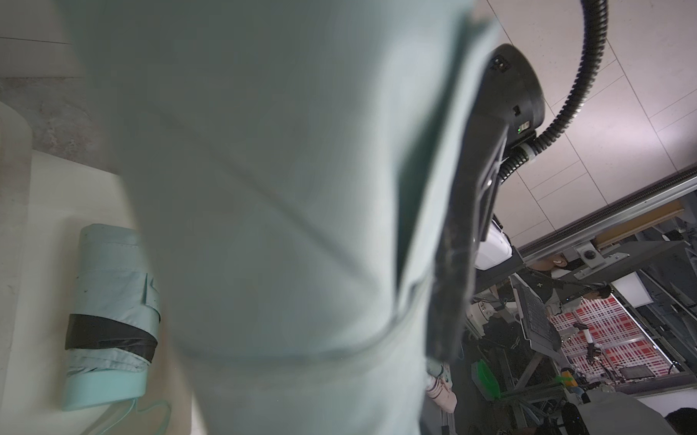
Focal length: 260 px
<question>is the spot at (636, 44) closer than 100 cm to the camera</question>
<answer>Yes.</answer>
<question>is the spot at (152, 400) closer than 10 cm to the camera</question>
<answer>No.</answer>
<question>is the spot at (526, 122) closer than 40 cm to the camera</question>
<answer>Yes.</answer>
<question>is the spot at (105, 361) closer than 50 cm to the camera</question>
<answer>Yes.</answer>
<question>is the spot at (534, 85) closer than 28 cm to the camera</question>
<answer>Yes.</answer>
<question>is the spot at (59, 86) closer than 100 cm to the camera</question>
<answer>Yes.</answer>
